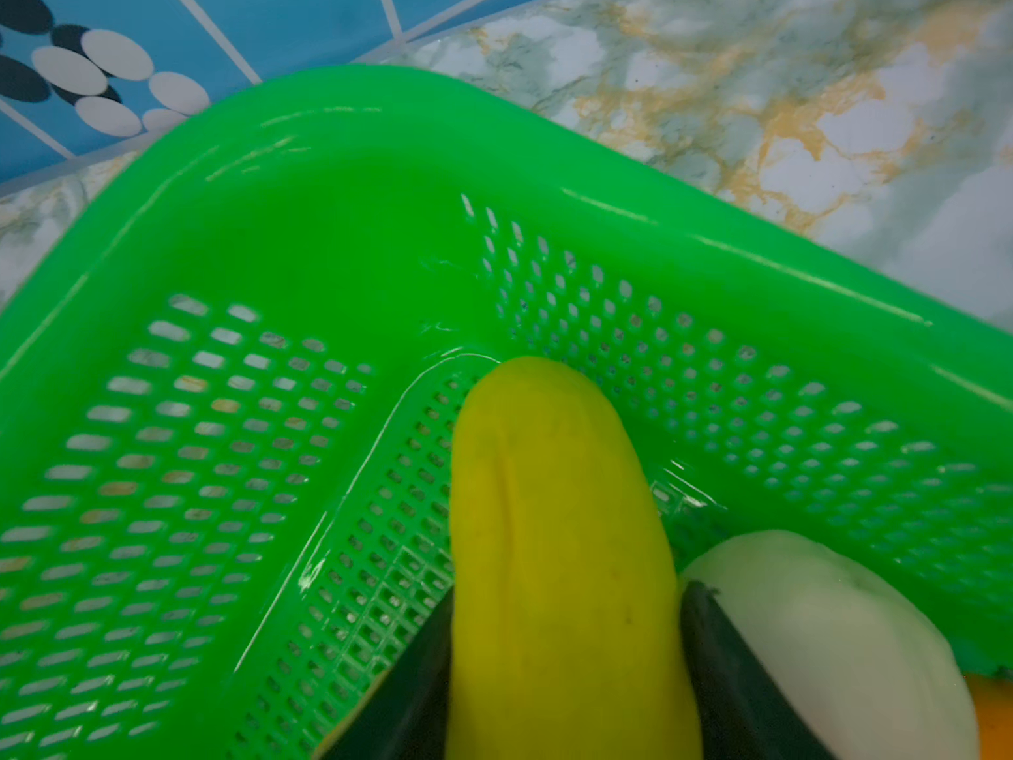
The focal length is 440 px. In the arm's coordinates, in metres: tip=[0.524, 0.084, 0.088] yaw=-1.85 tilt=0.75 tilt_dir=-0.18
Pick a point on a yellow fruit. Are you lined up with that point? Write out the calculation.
Yellow fruit: pixel (570, 682)
Spot straight below the gripper: (563, 609)
Offset right in the image ≈ 0.003 m
Offset up in the image ≈ -0.004 m
Image right, in the arm's axes = (cos(yaw), sin(yaw)) = (cos(-1.85), sin(-1.85)) = (-0.276, -0.961)
Image up, in the arm's axes = (-sin(yaw), cos(yaw)) = (0.961, -0.276)
Move = offset right × image right + offset up × image up = 0.003 × (-0.276, -0.961) + (-0.004) × (0.961, -0.276) = (-0.005, -0.002) m
New position = tip + move = (0.524, 0.084) + (-0.005, -0.002) = (0.519, 0.082) m
Length of the move = √((-0.005)² + (-0.002)²) = 0.005 m
Lined up (within 0.02 m)? 0.005 < 0.02, so yes
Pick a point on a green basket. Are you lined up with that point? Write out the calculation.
Green basket: pixel (183, 440)
Spot straight below the gripper: (563, 609)
Offset right in the image ≈ -0.106 m
Offset up in the image ≈ 0.034 m
Image right, in the arm's axes = (cos(yaw), sin(yaw)) = (cos(-1.85), sin(-1.85)) = (-0.276, -0.961)
Image up, in the arm's axes = (-sin(yaw), cos(yaw)) = (0.961, -0.276)
Move = offset right × image right + offset up × image up = -0.106 × (-0.276, -0.961) + 0.034 × (0.961, -0.276) = (0.062, 0.092) m
New position = tip + move = (0.524, 0.084) + (0.062, 0.092) = (0.586, 0.176) m
Length of the move = √(0.062² + 0.092²) = 0.111 m
Lined up (within 0.02 m)? 0.111 ≥ 0.02, so no
